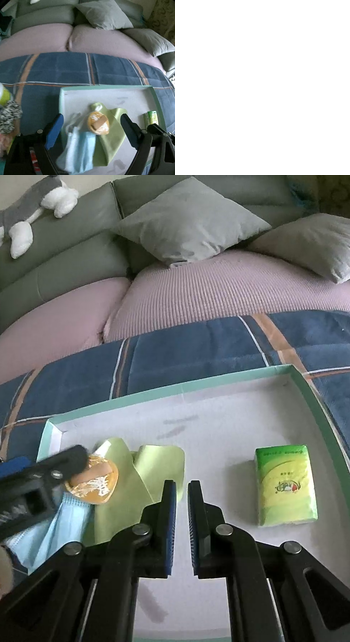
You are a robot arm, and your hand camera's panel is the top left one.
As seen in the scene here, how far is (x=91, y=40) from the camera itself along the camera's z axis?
0.38 m

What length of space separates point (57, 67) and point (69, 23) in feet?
2.21

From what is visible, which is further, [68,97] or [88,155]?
[68,97]

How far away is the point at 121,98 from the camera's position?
21.0cm

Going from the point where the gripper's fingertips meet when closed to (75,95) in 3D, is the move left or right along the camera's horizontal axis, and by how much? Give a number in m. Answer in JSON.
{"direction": "left", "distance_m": 0.033}

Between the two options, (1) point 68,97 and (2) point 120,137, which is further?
(1) point 68,97

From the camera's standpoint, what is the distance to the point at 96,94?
20.1 centimetres

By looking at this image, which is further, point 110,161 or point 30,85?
point 30,85

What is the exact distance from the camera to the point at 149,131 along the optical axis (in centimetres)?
10.3

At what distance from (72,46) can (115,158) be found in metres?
0.45

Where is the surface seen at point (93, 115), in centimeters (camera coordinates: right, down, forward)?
(1.1, 5.4, 15.1)

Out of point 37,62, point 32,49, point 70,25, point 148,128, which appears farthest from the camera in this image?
point 70,25

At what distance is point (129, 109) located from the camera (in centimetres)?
19.6

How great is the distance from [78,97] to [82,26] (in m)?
0.65

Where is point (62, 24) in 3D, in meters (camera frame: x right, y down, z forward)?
(-0.222, -0.557, 0.547)

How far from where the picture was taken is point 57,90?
19.6 centimetres

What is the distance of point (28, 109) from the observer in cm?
15.7

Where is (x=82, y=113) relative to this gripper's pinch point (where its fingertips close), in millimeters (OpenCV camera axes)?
(-17, 14, 47)

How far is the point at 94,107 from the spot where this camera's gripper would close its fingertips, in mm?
55

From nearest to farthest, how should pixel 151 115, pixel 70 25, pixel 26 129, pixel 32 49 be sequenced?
pixel 26 129 → pixel 151 115 → pixel 32 49 → pixel 70 25

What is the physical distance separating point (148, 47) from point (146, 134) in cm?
60.9

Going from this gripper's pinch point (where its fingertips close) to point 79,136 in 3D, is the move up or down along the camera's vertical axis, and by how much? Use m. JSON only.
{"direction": "down", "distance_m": 0.046}

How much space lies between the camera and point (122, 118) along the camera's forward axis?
9.8 cm

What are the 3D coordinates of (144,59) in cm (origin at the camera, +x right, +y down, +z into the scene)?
(34.0, -17.7, 39.4)

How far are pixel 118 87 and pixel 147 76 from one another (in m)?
0.21

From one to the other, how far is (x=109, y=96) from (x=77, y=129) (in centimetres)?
11.5

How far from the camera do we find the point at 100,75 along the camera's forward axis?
24.1cm
